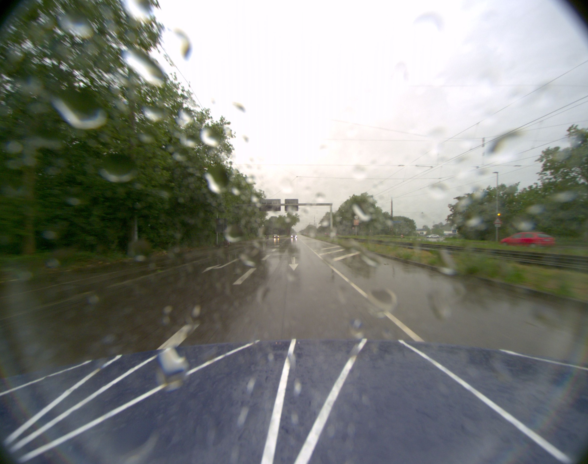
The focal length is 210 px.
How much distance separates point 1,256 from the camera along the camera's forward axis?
782cm

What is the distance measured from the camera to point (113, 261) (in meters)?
10.7

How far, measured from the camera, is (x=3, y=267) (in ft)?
22.0

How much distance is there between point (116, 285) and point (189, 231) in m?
13.2

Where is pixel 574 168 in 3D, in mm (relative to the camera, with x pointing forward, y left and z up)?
(24614, -32859, 7390)

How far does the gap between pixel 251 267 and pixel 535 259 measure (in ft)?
50.0

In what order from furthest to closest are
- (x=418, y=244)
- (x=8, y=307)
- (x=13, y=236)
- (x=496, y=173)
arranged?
(x=496, y=173) → (x=418, y=244) → (x=13, y=236) → (x=8, y=307)

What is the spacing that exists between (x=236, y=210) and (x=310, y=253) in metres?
21.4

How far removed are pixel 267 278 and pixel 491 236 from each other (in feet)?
181

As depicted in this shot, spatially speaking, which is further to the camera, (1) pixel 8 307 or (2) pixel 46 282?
(2) pixel 46 282

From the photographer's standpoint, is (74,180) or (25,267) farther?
(74,180)

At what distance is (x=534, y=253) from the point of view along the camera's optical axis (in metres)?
12.4

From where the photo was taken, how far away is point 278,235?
3075 inches

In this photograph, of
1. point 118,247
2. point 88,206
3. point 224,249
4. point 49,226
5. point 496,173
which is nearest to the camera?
point 49,226

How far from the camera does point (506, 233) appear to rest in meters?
36.5

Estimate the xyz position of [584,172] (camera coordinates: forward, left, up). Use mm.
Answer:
(21647, -29948, 6086)

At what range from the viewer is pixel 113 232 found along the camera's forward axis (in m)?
12.8

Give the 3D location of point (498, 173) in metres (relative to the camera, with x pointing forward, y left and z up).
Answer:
(29.42, -28.71, 8.22)

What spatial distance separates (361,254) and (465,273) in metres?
8.69

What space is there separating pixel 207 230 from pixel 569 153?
40.8 metres

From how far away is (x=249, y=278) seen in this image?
26.1 ft

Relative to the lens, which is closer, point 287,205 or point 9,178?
point 9,178

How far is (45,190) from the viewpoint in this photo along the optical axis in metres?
9.25
